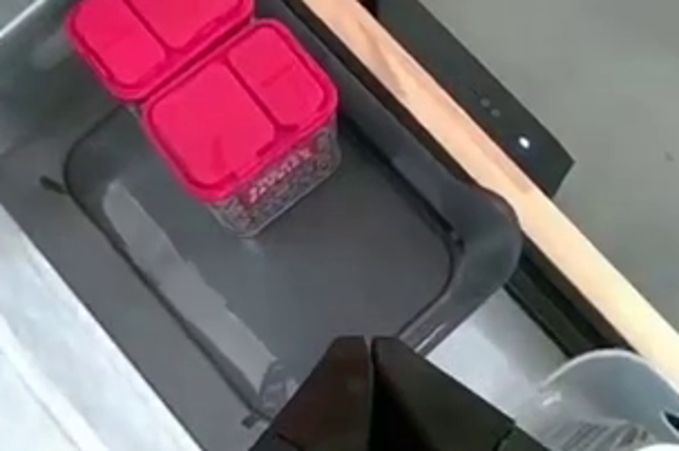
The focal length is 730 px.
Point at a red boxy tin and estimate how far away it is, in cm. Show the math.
Location: (240, 121)
Edges: (183, 182), (324, 72)
Span in pixels = sqrt((324 - 183)**2 + (182 - 72)**2) = 179 px
Physical span ~ 6.5 cm
Depth = focal length * physical span / span in pixels = 730 * 6.5 / 179 = 26.5 cm
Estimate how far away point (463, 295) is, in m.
0.320
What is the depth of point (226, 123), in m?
0.263
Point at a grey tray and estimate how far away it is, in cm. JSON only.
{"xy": [378, 262], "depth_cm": 33.7}
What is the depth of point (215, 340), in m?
0.337
